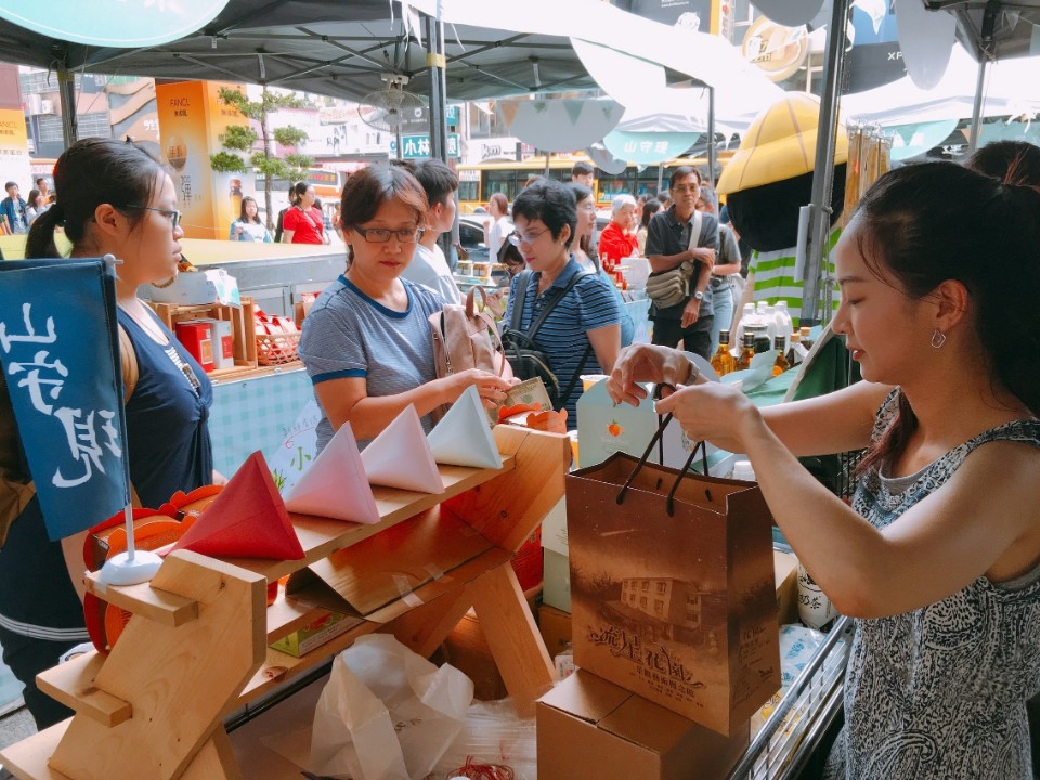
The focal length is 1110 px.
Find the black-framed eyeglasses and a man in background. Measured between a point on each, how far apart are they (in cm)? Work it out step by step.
Black-framed eyeglasses: at (387, 233), depth ~ 193.9 cm
Man in background: at (434, 226), depth ~ 285.4 cm
Offset in the image plane ~ 14.7 cm
Depth offset = 285.4 - 193.9 = 91.5 cm
Distance = sqrt(offset in the image plane**2 + depth offset**2) = sqrt(14.7**2 + 91.5**2) = 92.7 cm
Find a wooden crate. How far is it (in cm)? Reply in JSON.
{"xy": [220, 313], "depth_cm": 350.8}
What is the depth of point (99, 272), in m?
1.149
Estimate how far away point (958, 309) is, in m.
1.195
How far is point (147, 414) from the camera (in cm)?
172.6
